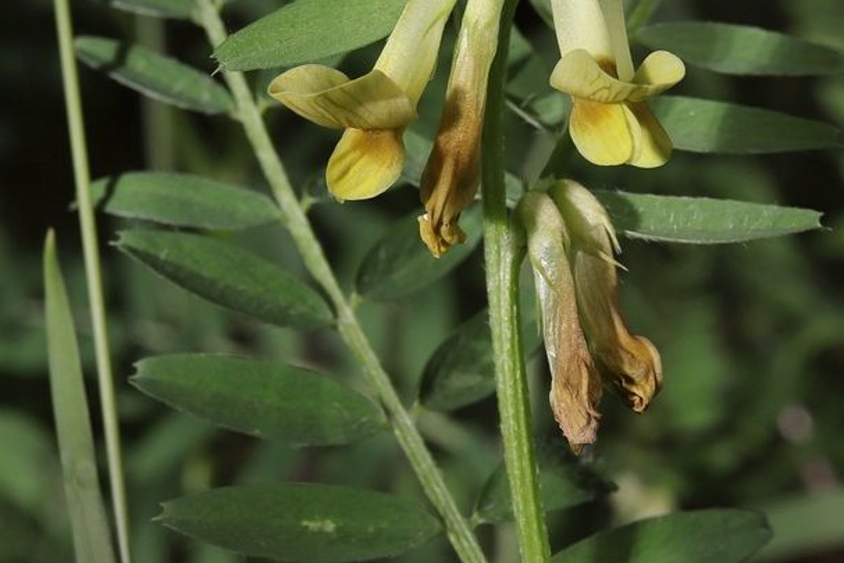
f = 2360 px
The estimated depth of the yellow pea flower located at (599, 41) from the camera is 15.1 cm.
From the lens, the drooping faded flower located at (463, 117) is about 15.1 cm away.
